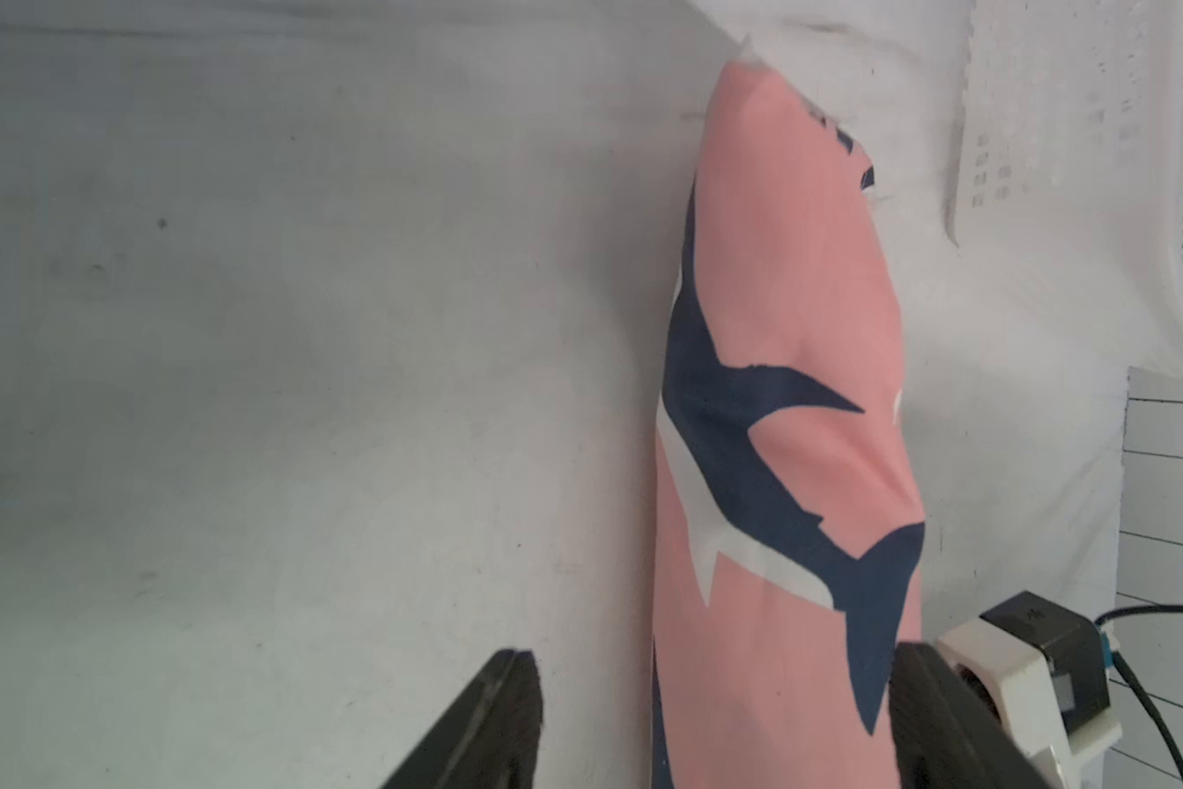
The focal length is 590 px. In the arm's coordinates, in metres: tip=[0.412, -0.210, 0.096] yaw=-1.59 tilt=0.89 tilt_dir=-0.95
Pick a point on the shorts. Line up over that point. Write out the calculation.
Shorts: at (785, 368)
Going straight down, the gripper lands at: (468, 547)
Gap right in the image ≈ 0.062 m
Gap up in the image ≈ 0.041 m
Image right, in the arm's axes = (cos(yaw), sin(yaw)) = (cos(-1.59), sin(-1.59)) = (-0.019, -1.000)
Image up, in the arm's axes = (-sin(yaw), cos(yaw)) = (1.000, -0.019)
Move = gap right × image right + gap up × image up = 0.062 × (-0.019, -1.000) + 0.041 × (1.000, -0.019) = (0.040, -0.063) m
New position = tip + move = (0.412, -0.210) + (0.040, -0.063) = (0.452, -0.273) m
Length of the move = √(0.040² + (-0.063)²) = 0.075 m
Lined up already (within 0.02 m)? 0.075 ≥ 0.02, so no
